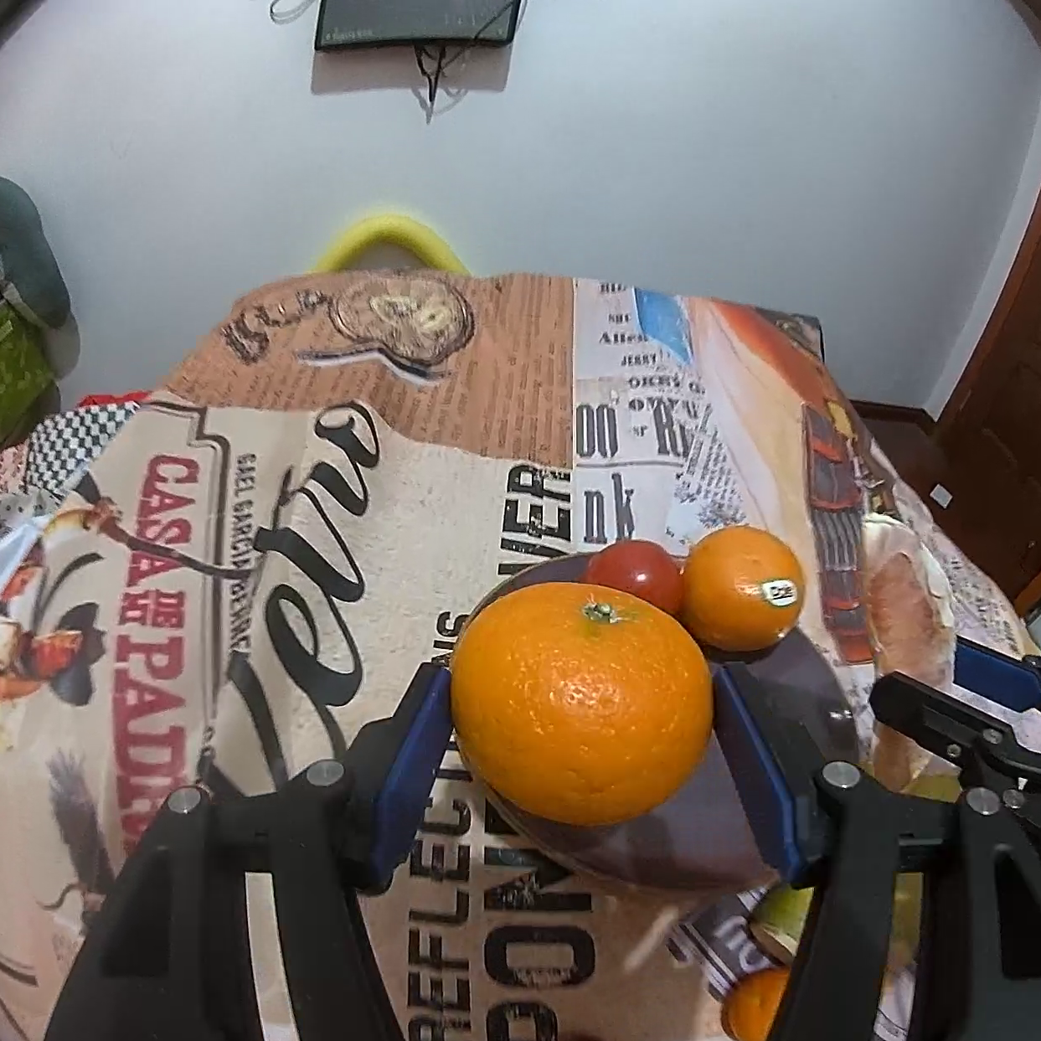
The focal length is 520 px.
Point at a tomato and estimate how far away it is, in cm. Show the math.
Pixel: (637, 569)
Endpoints: (596, 553), (682, 586)
Apparent size = sqrt((682 - 596)^2 + (586 - 553)^2) = 92 px
Real size ≈ 4.5 cm
Distance from the camera = focal length * real size / apparent size = 520 * 4.5 / 92 = 25.4 cm
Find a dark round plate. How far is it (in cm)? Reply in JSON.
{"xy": [693, 844], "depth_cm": 17.3}
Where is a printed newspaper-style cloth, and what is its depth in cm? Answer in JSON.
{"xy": [293, 531], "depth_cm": 22.6}
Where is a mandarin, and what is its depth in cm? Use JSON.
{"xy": [582, 701], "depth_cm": 9.8}
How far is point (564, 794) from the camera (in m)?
0.10
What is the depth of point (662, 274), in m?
1.20
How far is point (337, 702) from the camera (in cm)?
20.3
